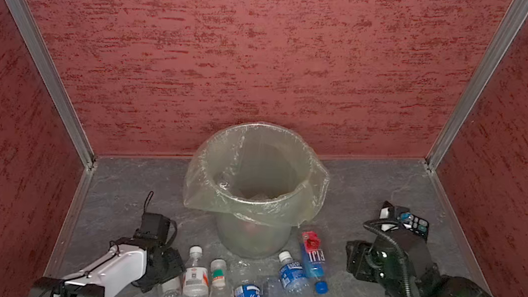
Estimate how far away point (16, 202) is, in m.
0.894
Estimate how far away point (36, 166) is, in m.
0.980
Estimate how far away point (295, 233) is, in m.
1.018
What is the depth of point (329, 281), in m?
0.952
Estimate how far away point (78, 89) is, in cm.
106.8
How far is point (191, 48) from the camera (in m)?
0.952
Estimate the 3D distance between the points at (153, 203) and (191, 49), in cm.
46.8
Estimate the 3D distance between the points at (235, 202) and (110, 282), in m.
0.311
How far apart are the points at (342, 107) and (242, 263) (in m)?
0.568
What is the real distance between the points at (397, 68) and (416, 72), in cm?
5.9
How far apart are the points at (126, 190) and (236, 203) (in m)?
0.529
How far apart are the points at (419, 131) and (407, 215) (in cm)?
66.6
